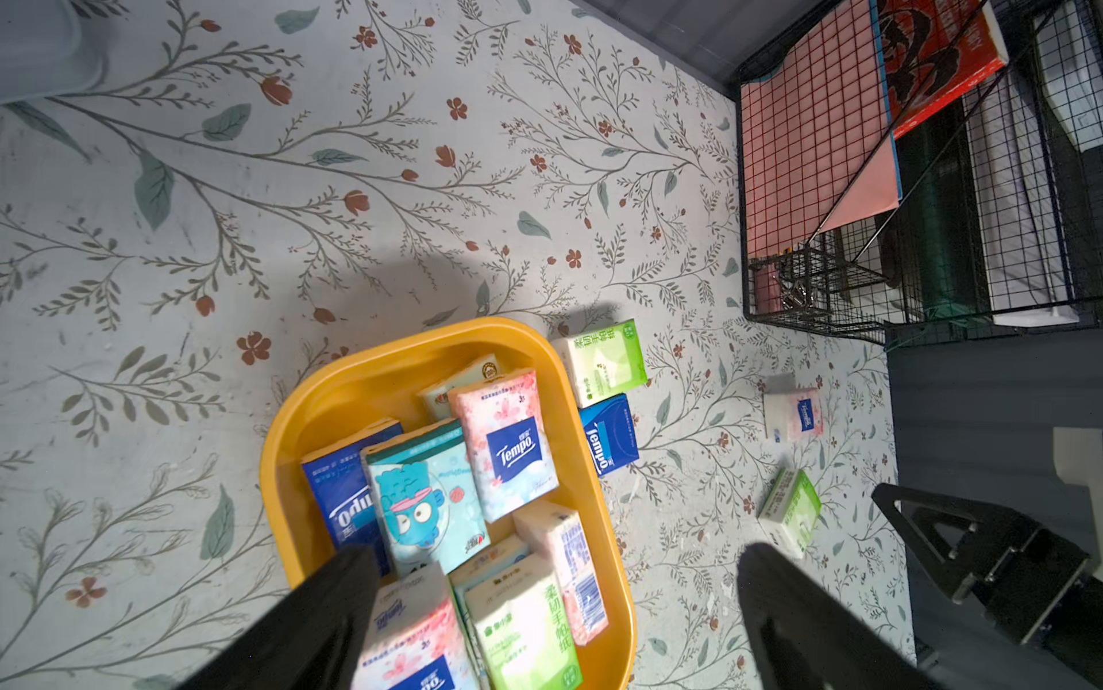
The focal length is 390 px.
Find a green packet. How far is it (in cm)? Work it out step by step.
Position in the image: (515, 607)
Edge pixels: (477, 642), (566, 618)
Apparent size = √((566 − 477)² + (642 − 618)²) = 92 px
Actual size ≈ 5.4 cm
Depth = focal length × actual size / apparent size = 390 × 5.4 / 92 = 22.9 cm
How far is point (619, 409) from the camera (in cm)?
30.7
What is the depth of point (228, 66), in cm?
22.5
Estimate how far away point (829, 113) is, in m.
0.380
